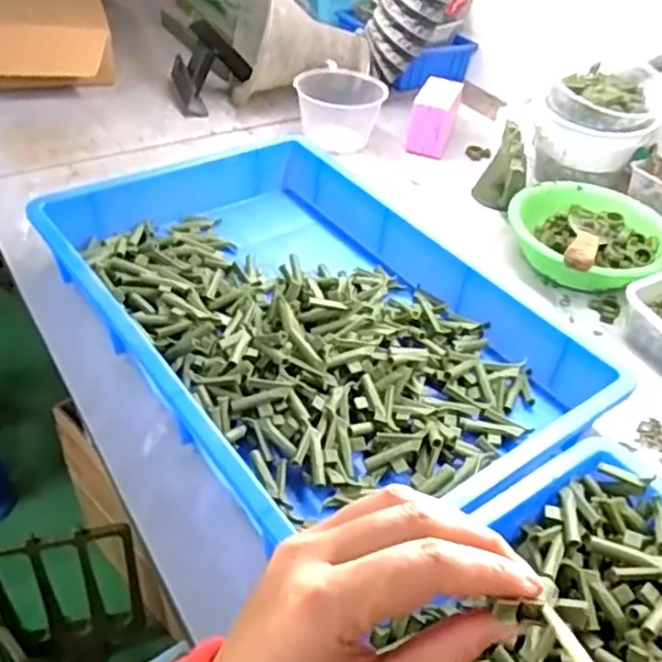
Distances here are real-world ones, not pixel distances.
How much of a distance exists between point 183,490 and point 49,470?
3.726ft

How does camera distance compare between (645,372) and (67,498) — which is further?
(67,498)

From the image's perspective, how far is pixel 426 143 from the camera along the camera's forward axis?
1.065 m

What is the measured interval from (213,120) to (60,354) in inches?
22.32

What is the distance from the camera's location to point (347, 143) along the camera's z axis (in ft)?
3.561

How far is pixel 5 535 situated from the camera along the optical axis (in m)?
1.340

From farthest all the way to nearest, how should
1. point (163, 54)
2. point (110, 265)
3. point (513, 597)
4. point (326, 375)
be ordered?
point (163, 54) > point (110, 265) > point (326, 375) > point (513, 597)

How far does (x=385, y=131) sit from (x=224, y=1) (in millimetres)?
432

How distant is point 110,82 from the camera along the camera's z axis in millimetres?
1148

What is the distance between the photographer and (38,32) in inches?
42.46

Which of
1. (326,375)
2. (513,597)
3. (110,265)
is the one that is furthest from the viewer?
(110,265)

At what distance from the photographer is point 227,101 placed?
1.150 meters

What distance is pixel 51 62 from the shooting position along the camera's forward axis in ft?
3.623

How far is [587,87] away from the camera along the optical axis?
0.960 meters

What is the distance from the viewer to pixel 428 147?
106.9cm

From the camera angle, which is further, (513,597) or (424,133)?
(424,133)

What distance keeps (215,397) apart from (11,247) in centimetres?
36.2

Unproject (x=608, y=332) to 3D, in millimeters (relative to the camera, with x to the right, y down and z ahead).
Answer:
(322, 2, 796)

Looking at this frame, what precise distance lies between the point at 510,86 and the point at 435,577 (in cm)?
116.8

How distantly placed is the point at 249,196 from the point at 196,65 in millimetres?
328

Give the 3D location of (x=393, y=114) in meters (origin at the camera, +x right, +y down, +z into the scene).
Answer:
(0.109, -0.377, 1.194)

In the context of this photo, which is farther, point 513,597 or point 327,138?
point 327,138

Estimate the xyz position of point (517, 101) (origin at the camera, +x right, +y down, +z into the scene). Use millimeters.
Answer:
(324, -398, 1191)
